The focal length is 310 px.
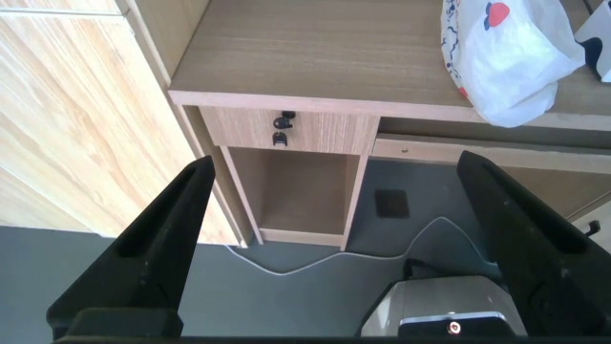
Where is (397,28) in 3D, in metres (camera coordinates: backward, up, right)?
(-0.543, 0.260, 0.164)

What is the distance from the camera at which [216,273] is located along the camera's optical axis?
1.029 m

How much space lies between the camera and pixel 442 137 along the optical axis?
554mm

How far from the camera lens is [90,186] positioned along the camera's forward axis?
736 mm

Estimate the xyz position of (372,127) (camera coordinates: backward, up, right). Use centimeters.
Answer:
(-51.5, 8.3, 11.4)

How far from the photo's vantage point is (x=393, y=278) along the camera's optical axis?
103.4cm

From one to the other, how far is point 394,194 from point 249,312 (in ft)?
2.117

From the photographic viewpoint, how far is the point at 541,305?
8.5 cm

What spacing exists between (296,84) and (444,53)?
22.9 cm

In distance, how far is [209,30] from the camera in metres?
0.540

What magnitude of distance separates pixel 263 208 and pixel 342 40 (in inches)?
24.09

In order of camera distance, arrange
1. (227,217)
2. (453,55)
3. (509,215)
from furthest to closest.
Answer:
(227,217), (453,55), (509,215)

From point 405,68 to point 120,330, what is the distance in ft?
1.668

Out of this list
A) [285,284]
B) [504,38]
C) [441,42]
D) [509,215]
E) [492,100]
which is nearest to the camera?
[509,215]

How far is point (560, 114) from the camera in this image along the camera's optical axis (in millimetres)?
439

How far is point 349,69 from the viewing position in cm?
48.5

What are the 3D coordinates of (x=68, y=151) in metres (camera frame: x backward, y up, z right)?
(-0.619, 0.053, -0.461)

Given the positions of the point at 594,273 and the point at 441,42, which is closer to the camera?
the point at 594,273

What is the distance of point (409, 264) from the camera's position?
1.027 meters

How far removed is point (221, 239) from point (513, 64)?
2.714 feet

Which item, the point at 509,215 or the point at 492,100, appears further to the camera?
the point at 492,100

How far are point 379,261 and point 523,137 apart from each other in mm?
624
